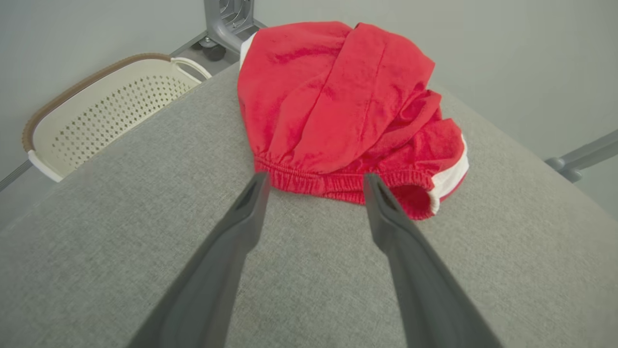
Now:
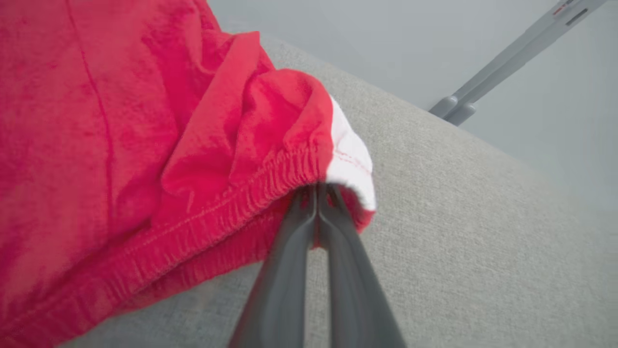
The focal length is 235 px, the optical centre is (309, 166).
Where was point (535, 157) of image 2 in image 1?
out of view
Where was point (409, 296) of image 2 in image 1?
[536, 275]
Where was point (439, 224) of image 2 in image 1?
[558, 243]
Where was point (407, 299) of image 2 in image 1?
[535, 276]
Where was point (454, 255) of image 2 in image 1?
[567, 266]
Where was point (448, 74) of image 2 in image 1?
[561, 142]
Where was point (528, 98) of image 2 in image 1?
out of view
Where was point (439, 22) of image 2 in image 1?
[562, 95]
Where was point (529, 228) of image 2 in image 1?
out of view
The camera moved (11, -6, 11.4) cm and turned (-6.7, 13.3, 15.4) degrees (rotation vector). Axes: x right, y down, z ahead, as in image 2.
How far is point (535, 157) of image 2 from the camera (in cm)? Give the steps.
Match in image 1: out of view, so can't triangulate
Depth by eye ~ 68.4 cm
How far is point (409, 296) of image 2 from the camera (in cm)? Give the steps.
Match in image 1: (536, 275)
Lens distortion: too large to triangulate
Depth by eye ~ 14.4 cm
